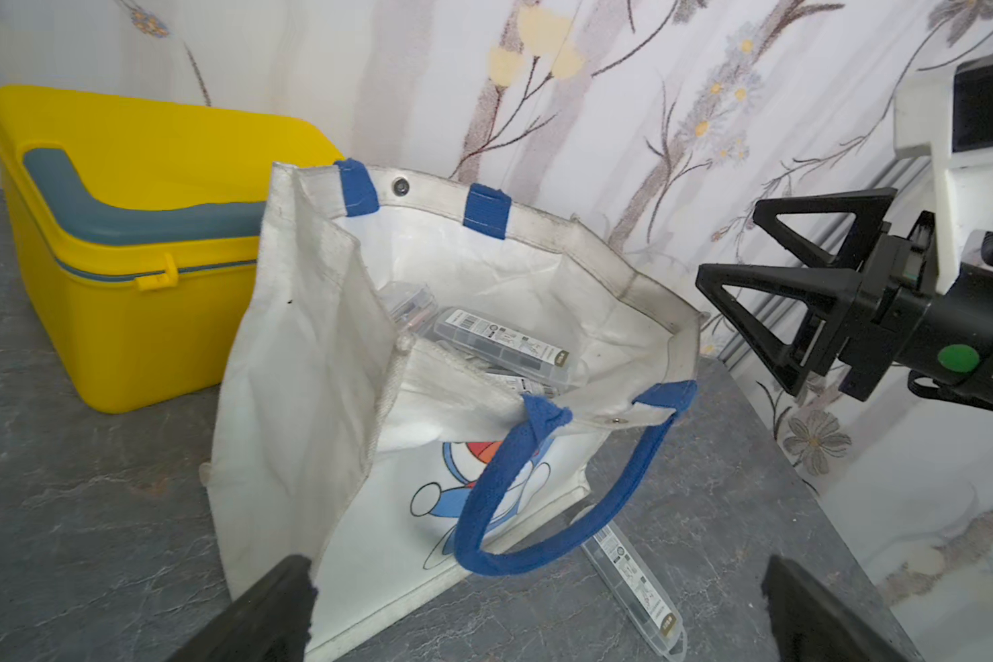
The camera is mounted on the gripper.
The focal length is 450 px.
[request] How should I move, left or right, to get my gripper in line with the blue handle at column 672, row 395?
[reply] right
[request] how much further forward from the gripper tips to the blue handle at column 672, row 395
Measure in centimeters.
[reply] 18.8
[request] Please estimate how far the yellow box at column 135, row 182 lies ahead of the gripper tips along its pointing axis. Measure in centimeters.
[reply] 21.0
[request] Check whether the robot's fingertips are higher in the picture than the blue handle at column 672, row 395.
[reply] no
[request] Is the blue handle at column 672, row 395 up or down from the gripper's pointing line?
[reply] down
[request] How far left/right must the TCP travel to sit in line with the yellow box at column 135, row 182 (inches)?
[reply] left: 9.4
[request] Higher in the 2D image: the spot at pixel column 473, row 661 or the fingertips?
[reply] the fingertips
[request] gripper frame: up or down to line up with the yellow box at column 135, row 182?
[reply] up
